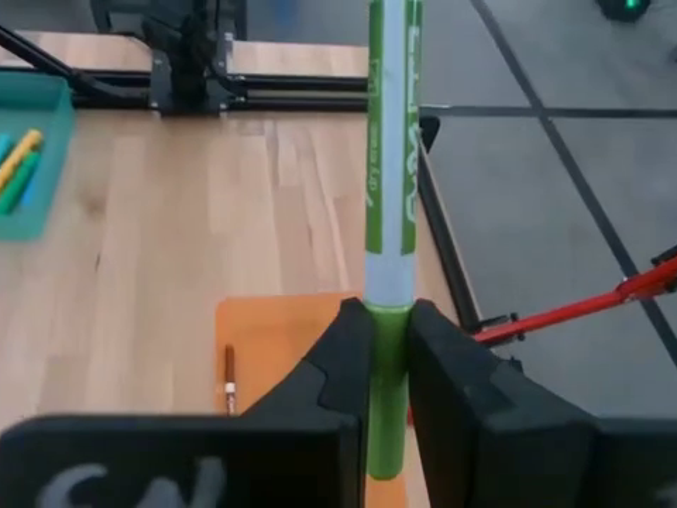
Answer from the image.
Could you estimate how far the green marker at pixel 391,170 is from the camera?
95 mm.

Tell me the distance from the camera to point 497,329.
506 mm.

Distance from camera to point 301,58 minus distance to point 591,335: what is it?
-797 mm.

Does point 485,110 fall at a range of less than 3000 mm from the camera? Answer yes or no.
Yes.

